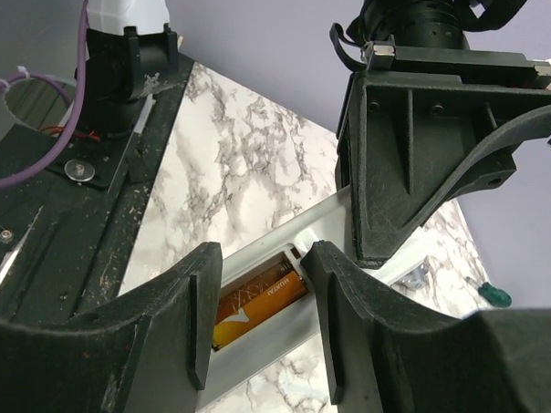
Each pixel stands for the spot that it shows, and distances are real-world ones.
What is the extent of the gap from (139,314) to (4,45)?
1.715 feet

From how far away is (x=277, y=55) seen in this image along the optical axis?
2.204 ft

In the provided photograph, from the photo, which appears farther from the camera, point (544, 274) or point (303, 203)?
point (544, 274)

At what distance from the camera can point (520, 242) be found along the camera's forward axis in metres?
0.735

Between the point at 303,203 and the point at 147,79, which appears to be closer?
the point at 147,79

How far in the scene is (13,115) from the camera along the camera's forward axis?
0.396m

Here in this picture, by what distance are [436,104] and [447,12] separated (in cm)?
7.4

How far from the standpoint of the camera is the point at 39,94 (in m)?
0.429

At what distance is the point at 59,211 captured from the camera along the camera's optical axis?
0.366 meters

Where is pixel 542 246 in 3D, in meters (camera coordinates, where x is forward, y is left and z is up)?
(0.694, -0.529, -0.080)

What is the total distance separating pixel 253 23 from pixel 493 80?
54.7cm

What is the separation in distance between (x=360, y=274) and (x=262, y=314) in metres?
0.057

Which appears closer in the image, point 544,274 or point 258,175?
point 258,175

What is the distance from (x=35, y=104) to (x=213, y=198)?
0.235 metres

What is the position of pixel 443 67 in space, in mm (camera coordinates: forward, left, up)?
(166, -79, 66)

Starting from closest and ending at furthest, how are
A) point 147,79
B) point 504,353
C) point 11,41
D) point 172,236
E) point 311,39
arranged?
1. point 504,353
2. point 147,79
3. point 172,236
4. point 11,41
5. point 311,39

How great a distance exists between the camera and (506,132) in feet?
0.507

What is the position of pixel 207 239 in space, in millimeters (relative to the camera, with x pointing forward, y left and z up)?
(442, 83, -40)

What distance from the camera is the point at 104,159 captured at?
423 mm

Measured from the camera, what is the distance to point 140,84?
364 mm

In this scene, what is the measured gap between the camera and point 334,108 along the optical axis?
759mm

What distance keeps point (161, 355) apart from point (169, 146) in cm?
45.2

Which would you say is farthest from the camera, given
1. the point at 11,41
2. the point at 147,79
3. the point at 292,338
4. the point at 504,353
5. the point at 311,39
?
the point at 311,39
